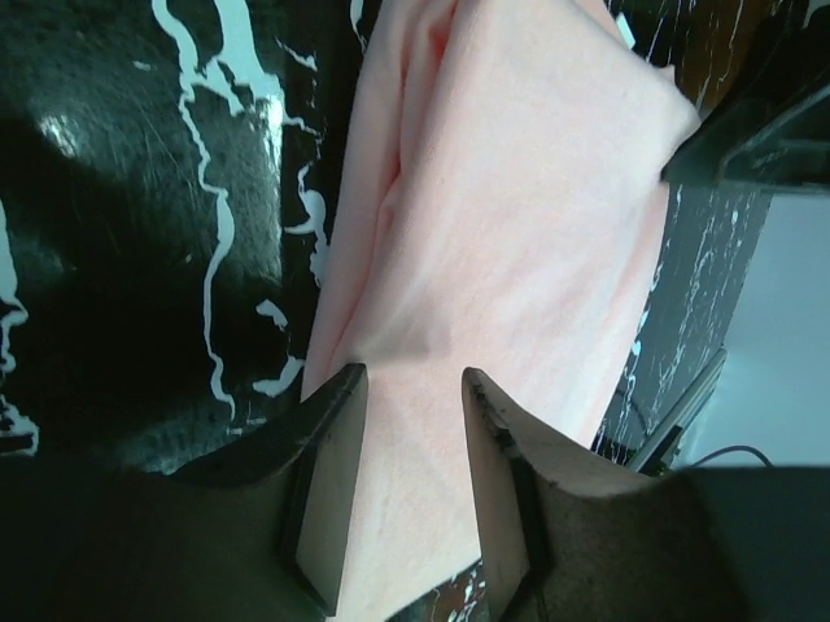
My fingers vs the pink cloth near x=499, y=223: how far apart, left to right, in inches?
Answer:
Right 1.2 inches.
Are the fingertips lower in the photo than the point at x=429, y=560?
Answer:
No.
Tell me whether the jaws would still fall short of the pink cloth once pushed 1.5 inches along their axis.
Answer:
Yes.
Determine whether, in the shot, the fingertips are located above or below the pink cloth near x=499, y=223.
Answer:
Below.
